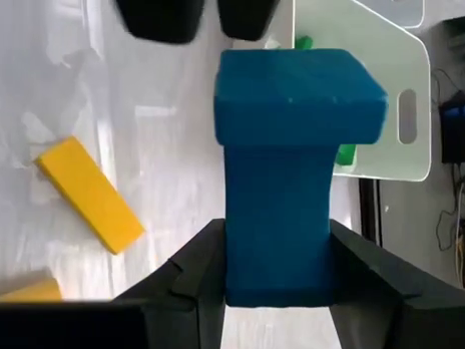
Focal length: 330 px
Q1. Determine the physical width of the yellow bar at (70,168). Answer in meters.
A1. 0.025

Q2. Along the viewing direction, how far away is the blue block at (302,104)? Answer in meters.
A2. 0.057

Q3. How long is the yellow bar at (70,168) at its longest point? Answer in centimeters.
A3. 7.4

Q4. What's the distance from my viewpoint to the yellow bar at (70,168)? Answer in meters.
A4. 0.195

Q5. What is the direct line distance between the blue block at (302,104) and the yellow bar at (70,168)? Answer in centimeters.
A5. 17.7

